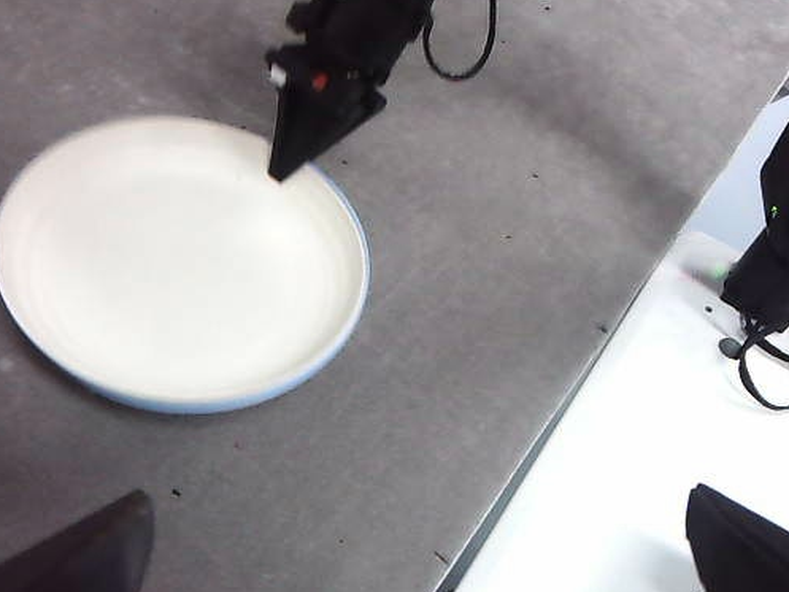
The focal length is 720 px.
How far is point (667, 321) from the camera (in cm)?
55.6
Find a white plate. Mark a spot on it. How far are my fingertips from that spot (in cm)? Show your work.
Where the fingertips would meet: at (428, 507), depth ≈ 12.3 cm
White plate: at (191, 284), depth ≈ 47.5 cm
Forward = object depth − fingertip depth = 47.5 − 12.3 = 35.2 cm
Right of the fingertips ≈ -15.4 cm
Down from the fingertips ≈ -6.2 cm
Straight-line distance = √(forward² + right² + down²) = √(35.2² + (-15.4)² + (-6.2)²) = 38.9 cm
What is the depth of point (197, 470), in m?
0.42
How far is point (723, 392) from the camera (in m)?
0.53
